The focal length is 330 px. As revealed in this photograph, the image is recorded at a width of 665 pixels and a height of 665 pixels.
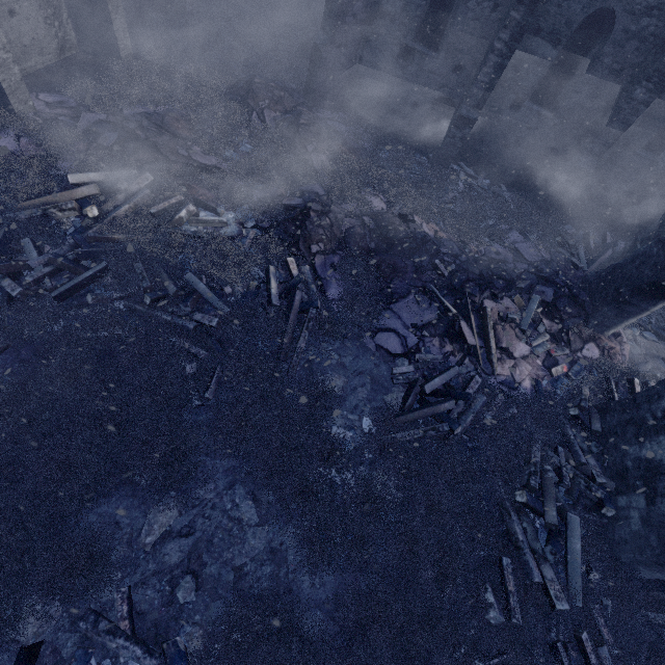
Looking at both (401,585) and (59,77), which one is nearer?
(401,585)

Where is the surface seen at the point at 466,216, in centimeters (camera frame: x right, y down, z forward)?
(455, -395, 1134)

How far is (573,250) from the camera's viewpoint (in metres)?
11.3

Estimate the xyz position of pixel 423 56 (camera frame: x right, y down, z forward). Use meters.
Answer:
(3.02, -9.17, 11.05)

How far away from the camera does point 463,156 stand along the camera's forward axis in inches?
516

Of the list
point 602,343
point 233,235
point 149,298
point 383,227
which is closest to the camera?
point 149,298

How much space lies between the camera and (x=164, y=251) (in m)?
7.20

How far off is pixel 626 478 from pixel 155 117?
1441 centimetres

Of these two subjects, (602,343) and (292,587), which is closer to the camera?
(292,587)

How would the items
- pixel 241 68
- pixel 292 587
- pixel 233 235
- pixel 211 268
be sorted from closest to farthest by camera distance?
pixel 292 587
pixel 211 268
pixel 233 235
pixel 241 68

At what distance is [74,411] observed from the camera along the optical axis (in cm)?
534

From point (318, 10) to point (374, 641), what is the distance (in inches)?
728

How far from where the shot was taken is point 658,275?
26.7 ft

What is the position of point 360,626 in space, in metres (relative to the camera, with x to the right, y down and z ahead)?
(0.42, 4.47, 5.06)

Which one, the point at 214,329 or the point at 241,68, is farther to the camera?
the point at 241,68

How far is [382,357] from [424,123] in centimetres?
1008

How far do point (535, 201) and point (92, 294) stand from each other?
14.6 metres

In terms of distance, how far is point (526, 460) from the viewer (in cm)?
699

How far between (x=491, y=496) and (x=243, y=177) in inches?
390

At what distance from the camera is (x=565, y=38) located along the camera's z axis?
32.3 feet

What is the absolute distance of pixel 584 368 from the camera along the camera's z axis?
928 centimetres

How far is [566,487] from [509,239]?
7.65 m

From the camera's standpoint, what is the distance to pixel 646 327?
10.8 meters
